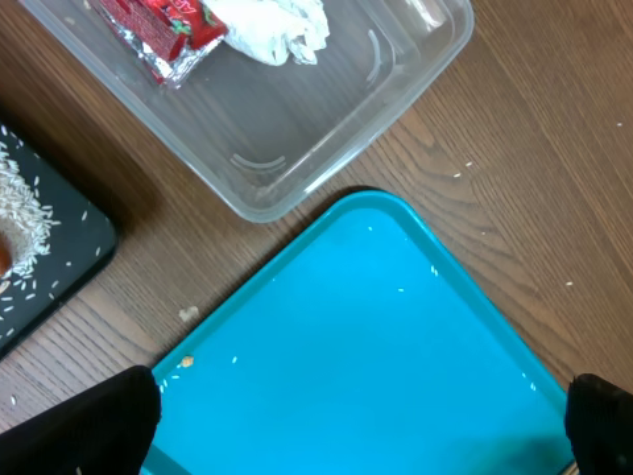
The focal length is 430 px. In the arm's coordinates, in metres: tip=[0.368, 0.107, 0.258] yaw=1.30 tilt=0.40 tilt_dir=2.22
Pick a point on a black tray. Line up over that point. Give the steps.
Black tray: pixel (82, 238)
Going straight down, the gripper lands at: (281, 237)
Gap right in the picture ≈ -0.139 m
Gap up in the picture ≈ 0.003 m
Picture right, in the arm's axes = (cos(yaw), sin(yaw)) = (cos(1.30), sin(1.30)) = (0.267, 0.964)
Picture up, in the arm's axes = (-sin(yaw), cos(yaw)) = (-0.964, 0.267)
Move = gap right · picture right + gap up · picture up = -0.139 · (0.267, 0.964) + 0.003 · (-0.964, 0.267) = (-0.040, -0.133) m
New position = tip + move = (0.368, 0.107) + (-0.040, -0.133) = (0.328, -0.026) m
Length of the move = √((-0.040)² + (-0.133)²) = 0.139 m
Lined up to begin with (within 0.02 m)? 0.139 ≥ 0.02, so no
